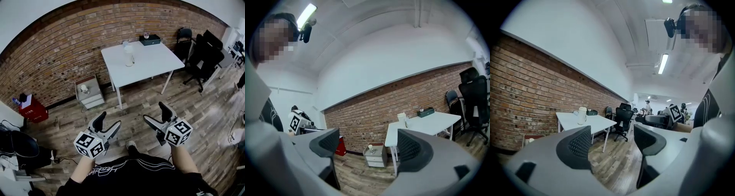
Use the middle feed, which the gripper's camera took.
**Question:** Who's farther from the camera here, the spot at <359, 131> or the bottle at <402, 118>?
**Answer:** I think the spot at <359, 131>.

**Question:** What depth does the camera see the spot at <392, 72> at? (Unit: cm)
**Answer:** About 85.5 cm from the camera.

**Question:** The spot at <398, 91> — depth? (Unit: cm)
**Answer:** That's 92.0 cm.

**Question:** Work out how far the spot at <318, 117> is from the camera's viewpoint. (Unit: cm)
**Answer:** Close to 156.1 cm.

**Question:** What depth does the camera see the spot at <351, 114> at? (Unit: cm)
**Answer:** I'd say 126.8 cm.

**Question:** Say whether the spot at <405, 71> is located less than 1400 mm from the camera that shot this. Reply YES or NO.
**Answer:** YES

